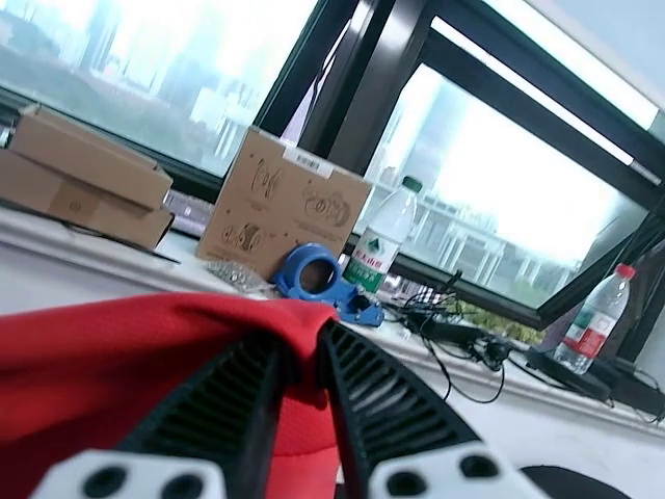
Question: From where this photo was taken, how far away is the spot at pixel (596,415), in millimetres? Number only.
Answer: 915

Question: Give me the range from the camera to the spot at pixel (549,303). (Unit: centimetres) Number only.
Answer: 133.2

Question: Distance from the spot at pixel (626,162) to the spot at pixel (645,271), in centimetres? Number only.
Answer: 29.1

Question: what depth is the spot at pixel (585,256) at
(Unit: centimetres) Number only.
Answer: 132.5

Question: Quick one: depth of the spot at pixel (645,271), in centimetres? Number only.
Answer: 121.8

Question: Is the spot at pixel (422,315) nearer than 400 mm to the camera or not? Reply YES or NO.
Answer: NO

